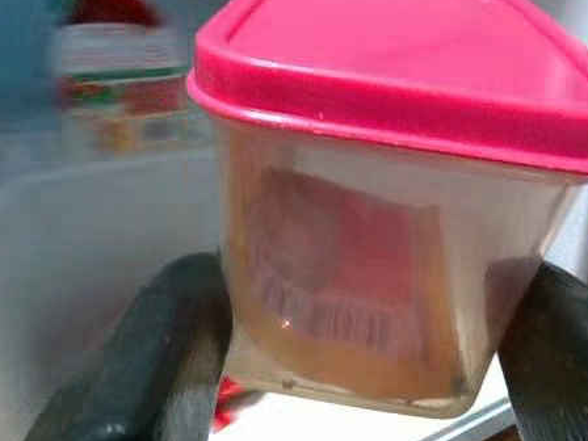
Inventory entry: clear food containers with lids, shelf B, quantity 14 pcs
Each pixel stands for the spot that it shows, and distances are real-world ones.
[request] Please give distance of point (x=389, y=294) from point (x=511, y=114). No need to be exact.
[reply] 4 cm
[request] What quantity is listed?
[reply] 14 pcs
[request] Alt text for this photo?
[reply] A clear plastic container with a bright lid is held between two dark gripper fingers.
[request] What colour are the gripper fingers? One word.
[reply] Black
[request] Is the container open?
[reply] No, its lid is on.
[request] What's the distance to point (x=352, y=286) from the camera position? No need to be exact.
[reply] 9 cm
